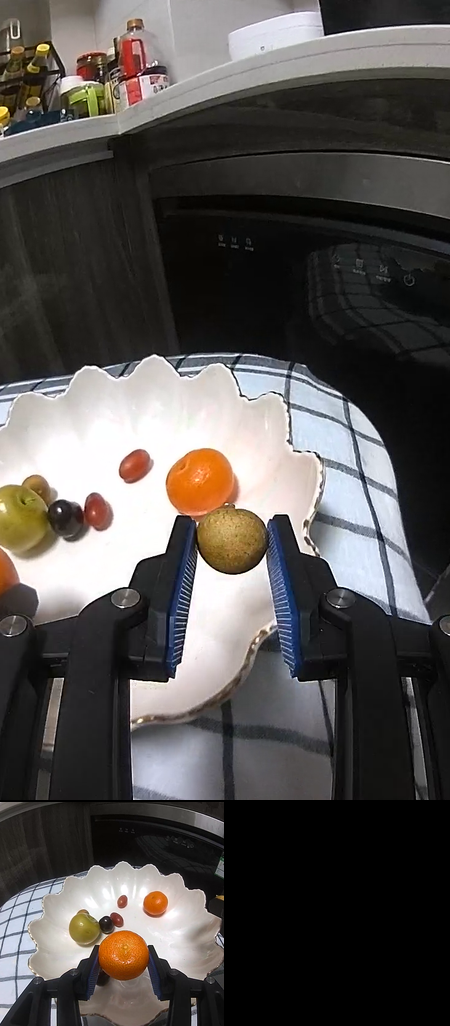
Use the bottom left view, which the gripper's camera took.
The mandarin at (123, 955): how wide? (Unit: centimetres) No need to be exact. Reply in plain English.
I'd say 4 cm.
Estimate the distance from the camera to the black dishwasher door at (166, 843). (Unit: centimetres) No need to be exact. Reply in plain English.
I'd say 36 cm.
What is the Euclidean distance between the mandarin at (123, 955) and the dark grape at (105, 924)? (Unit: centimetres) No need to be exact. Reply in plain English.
11 cm
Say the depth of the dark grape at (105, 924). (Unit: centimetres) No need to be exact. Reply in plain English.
Close to 20 cm.
